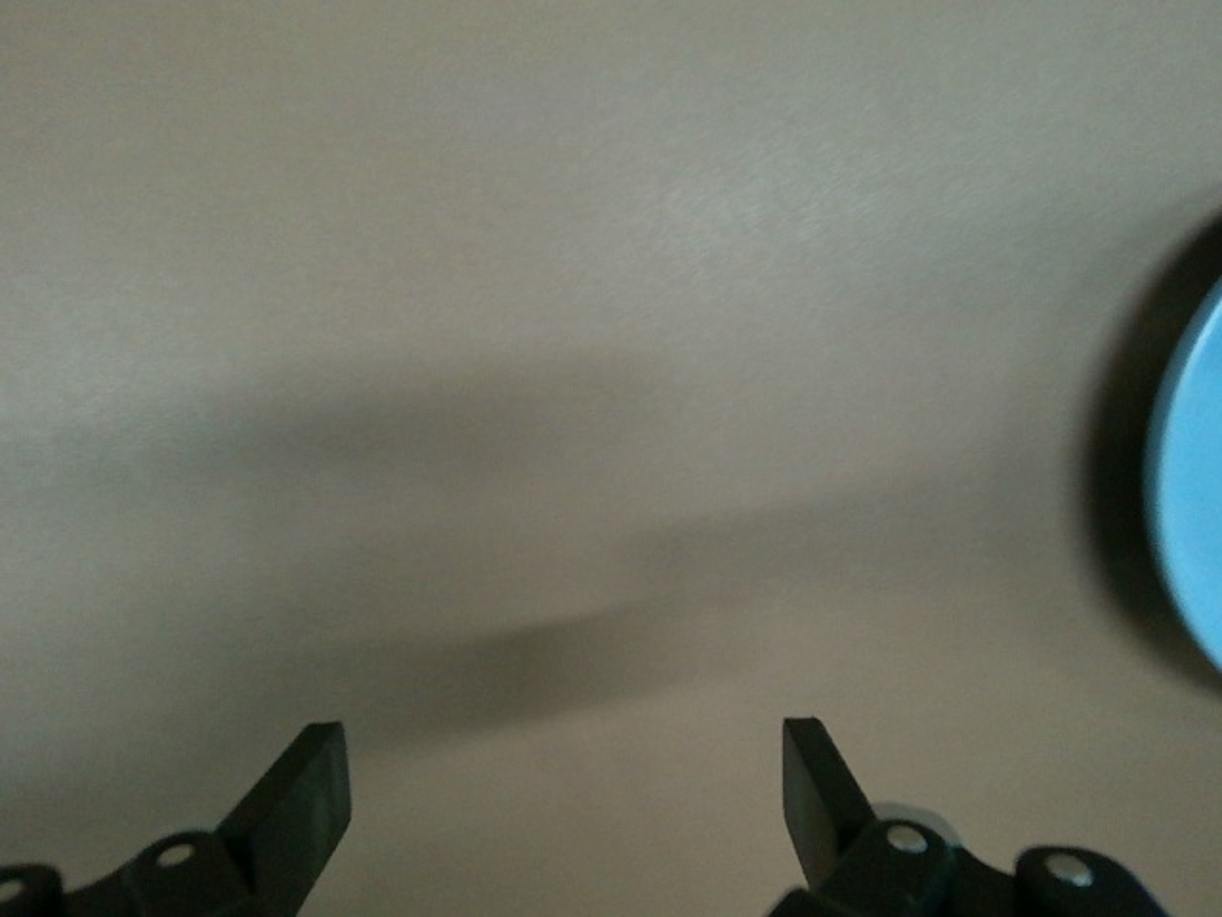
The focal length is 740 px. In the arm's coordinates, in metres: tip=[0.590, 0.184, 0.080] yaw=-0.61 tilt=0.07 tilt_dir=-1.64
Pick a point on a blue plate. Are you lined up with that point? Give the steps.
Blue plate: at (1186, 425)
Where the gripper would land: (571, 596)
Gap right in the image ≈ 0.202 m
Gap up in the image ≈ 0.055 m
Image right, in the arm's axes = (cos(yaw), sin(yaw)) = (cos(-0.61), sin(-0.61)) = (0.820, -0.573)
Image up, in the arm's axes = (-sin(yaw), cos(yaw)) = (0.573, 0.820)
Move = gap right × image right + gap up × image up = 0.202 × (0.820, -0.573) + 0.055 × (0.573, 0.820) = (0.197, -0.071) m
New position = tip + move = (0.590, 0.184) + (0.197, -0.071) = (0.787, 0.113) m
Distance to move = √(0.197² + (-0.071)²) = 0.209 m
Lined up (within 0.02 m)? 0.209 ≥ 0.02, so no
